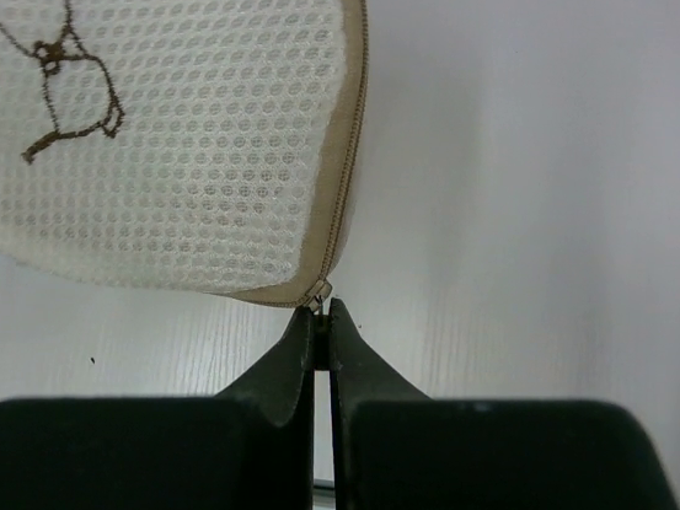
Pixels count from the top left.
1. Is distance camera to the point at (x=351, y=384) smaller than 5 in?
Yes.
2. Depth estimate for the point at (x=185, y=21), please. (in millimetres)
126 mm.
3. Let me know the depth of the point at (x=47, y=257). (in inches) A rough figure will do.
5 in.
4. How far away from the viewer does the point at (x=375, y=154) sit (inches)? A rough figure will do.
12 in.
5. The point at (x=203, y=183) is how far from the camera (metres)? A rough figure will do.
0.13 m.
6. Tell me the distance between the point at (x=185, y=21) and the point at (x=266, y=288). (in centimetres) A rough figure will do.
7 cm.
